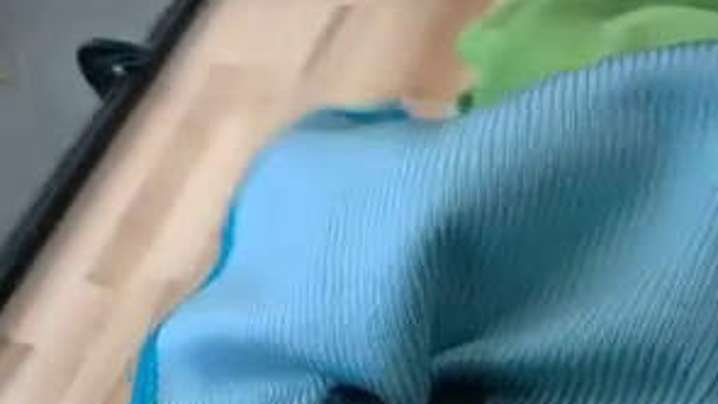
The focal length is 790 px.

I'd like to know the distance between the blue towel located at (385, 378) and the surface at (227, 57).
24 inches
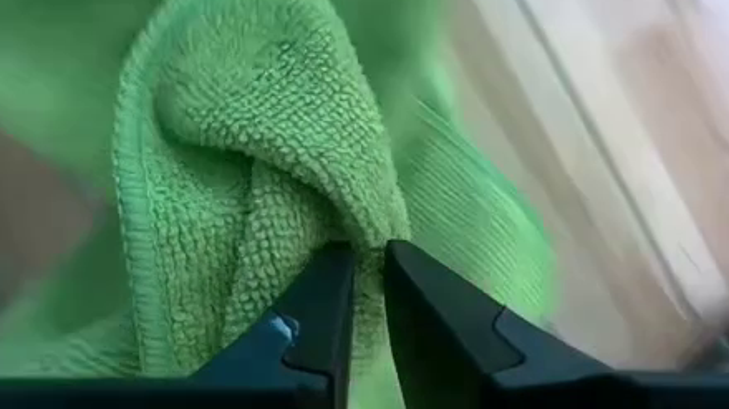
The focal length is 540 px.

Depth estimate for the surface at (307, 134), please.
4 inches
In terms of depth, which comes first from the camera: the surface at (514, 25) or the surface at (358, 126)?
the surface at (358, 126)
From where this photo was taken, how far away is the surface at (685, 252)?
11 inches
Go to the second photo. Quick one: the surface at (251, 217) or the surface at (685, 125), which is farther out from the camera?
the surface at (685, 125)
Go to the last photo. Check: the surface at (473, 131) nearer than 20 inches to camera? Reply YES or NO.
YES
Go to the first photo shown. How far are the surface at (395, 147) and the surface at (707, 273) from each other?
2 inches
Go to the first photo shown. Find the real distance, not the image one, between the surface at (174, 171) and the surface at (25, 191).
65 inches
